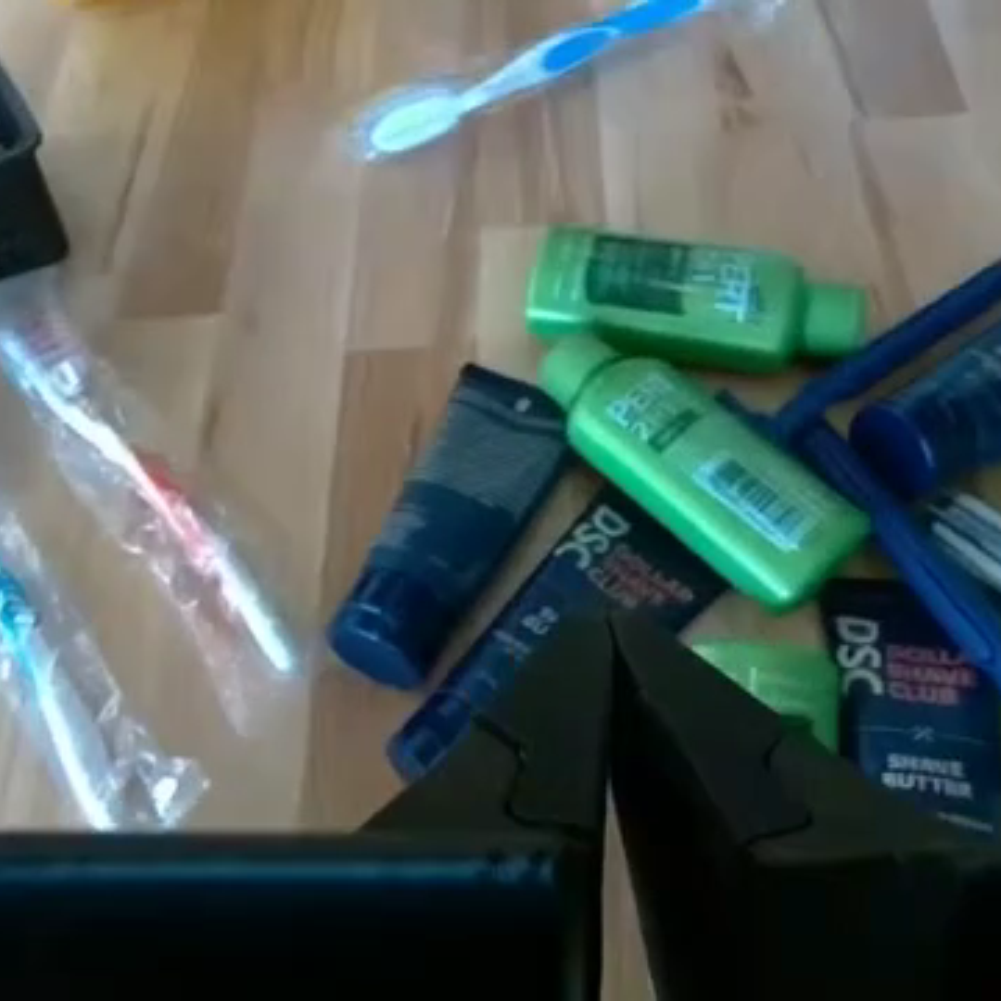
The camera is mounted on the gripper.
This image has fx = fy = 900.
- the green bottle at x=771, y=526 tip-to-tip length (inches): 3.9
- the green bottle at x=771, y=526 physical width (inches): 1.4
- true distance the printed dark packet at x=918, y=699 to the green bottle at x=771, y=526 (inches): 2.0
